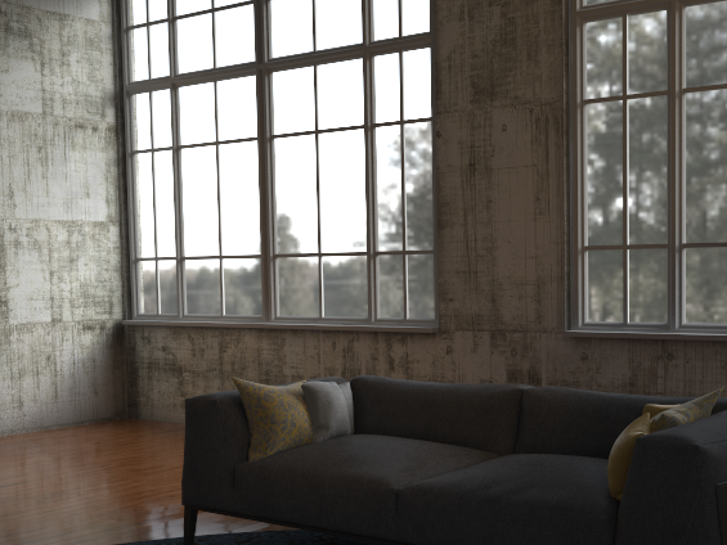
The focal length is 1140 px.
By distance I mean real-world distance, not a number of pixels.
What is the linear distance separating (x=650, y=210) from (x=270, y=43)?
3.92m

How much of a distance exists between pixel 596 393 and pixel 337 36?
509cm

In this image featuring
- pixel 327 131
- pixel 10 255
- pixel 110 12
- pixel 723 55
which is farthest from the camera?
pixel 110 12

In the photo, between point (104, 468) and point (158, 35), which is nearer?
point (104, 468)

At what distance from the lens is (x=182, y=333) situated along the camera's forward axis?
10.9 metres

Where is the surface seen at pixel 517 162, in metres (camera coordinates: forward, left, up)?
(8.43, -1.14, 0.81)

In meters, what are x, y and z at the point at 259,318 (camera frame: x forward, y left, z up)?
(10.27, 0.93, -0.41)

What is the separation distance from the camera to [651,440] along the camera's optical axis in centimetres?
411

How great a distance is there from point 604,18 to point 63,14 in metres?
5.36

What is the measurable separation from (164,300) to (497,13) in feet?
14.6

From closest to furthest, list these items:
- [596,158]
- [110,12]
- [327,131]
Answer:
[596,158]
[327,131]
[110,12]

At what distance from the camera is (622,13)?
7943 millimetres

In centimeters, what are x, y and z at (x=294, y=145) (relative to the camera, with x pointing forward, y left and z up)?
(997, 59, 108)

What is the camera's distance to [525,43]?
8.37 meters

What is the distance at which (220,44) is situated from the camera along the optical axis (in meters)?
10.5

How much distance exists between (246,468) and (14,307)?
18.3 feet

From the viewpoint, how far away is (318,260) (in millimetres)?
9804

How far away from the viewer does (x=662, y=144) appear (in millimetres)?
7768

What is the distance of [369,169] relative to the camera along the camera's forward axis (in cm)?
939

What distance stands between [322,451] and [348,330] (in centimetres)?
402

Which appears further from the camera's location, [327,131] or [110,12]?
[110,12]

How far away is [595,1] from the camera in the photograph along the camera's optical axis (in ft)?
26.5

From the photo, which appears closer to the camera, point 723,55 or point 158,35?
point 723,55
